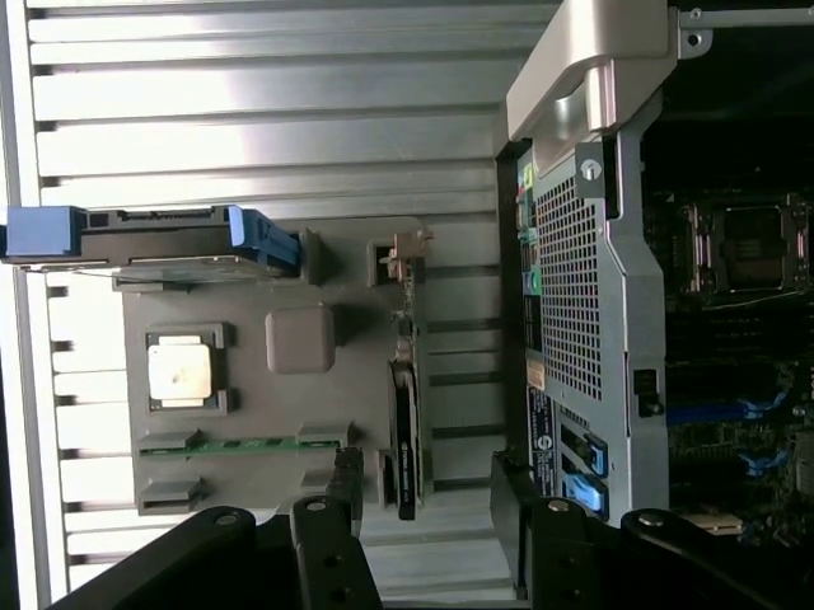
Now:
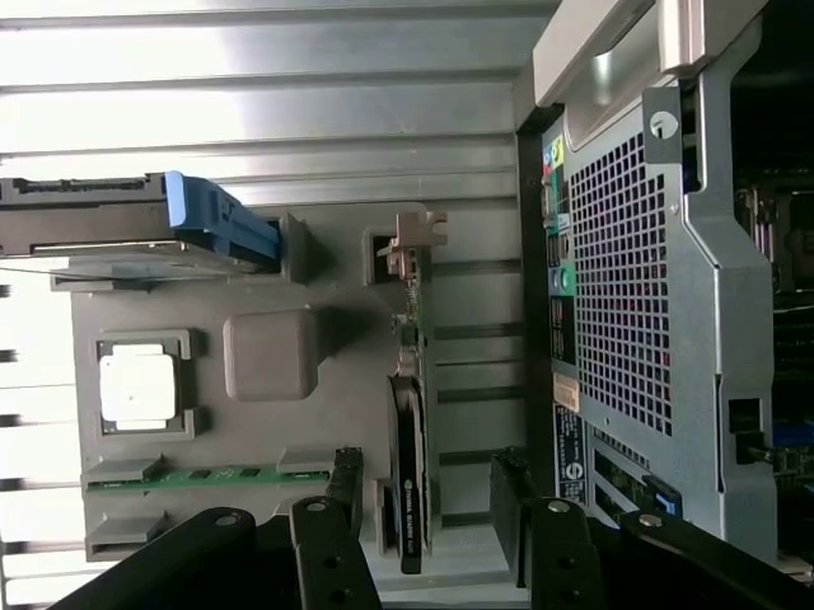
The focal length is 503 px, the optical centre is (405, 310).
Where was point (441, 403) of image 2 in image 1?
[433, 386]
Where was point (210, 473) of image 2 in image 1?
[240, 443]
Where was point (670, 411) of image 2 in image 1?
[601, 382]
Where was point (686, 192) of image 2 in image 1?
[608, 219]
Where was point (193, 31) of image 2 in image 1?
[225, 72]
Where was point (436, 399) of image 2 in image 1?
[429, 383]
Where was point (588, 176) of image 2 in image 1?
[548, 199]
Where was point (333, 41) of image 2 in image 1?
[342, 81]
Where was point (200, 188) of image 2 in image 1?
[252, 217]
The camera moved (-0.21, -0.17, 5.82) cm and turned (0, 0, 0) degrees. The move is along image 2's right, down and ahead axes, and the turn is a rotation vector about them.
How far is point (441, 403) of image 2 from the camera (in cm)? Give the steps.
Match in image 1: (433, 386)
Lens distortion: small
Without the rotation = (433, 386) rotated by (0, 0, 0) degrees = (433, 386)
Disparity in y = 386 − 403 = -17 px
Pixels from centre = 386 − 310 = 76 px
Depth = (focal length × move down − pixels from centre × move ahead) ÷ disparity = (503 × (-0.17) − 76 × 5.82) ÷ (-17) = (-85.51 − 442.32) ÷ (-17) = -527.83 ÷ (-17) = 31.0 cm
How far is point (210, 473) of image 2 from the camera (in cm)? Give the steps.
Match in image 1: (240, 443)
Lens distortion: small
Without the rotation = (240, 443) rotated by (0, 0, 0) degrees = (240, 443)
Disparity in x = 240 − 210 = 30 px
Pixels from centre = 240 − 405 = -165 px
Depth = (focal length × move right − pixels from centre × move ahead) ÷ disparity = (503 × (-0.21) − (-165) × 5.82) ÷ 30 = (-105.63 − (-960.3)) ÷ 30 = 854.67 ÷ 30 = 28.5 cm
